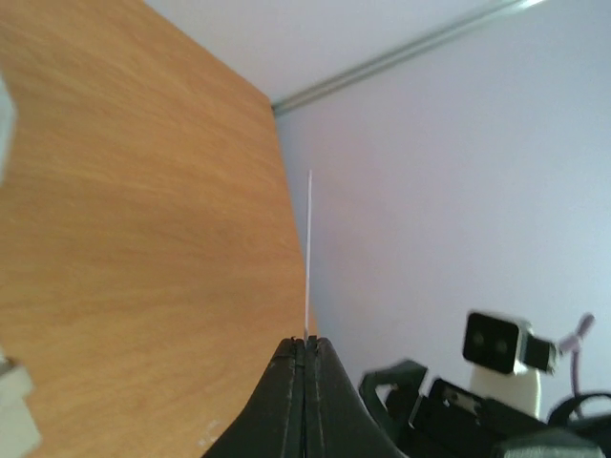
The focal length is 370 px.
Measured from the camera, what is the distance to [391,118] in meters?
0.816

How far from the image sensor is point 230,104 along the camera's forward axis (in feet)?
2.371

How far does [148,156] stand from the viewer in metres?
0.486

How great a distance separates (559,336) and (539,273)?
0.369ft

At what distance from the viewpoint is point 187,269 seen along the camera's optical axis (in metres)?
0.494

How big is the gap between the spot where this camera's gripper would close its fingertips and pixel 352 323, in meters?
0.742

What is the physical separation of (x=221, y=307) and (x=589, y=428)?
420mm

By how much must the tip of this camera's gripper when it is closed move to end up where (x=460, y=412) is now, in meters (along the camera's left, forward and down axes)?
(-0.119, 0.185, 0.107)

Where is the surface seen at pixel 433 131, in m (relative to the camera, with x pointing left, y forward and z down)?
(-0.274, 0.776, -0.198)

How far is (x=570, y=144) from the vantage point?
0.669m

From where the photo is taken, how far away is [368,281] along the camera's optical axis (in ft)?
2.635

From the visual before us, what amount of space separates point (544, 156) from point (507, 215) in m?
0.126

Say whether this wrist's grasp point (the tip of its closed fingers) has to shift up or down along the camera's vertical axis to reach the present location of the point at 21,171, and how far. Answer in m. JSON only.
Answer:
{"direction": "up", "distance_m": 0.084}

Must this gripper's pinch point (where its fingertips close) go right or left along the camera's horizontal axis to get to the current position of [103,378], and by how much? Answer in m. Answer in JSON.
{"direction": "left", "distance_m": 0.190}

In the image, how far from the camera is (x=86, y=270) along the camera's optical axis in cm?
36.8

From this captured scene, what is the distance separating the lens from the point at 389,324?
0.777 m

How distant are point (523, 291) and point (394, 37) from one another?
1.852 ft

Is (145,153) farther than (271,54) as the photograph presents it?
No

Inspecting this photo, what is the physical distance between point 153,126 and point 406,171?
0.510m

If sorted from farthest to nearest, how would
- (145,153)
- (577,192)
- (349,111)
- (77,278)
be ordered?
(349,111)
(577,192)
(145,153)
(77,278)

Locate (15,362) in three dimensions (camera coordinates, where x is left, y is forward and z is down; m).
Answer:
(0.228, 0.294, 0.108)

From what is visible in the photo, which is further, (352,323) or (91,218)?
(352,323)

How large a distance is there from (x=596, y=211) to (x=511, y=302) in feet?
0.701

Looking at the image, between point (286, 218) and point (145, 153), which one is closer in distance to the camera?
point (145, 153)

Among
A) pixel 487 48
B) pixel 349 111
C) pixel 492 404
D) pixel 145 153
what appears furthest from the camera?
pixel 349 111

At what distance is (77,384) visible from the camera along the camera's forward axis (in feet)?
1.085

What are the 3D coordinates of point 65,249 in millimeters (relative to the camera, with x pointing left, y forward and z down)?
(226, 354, 22)
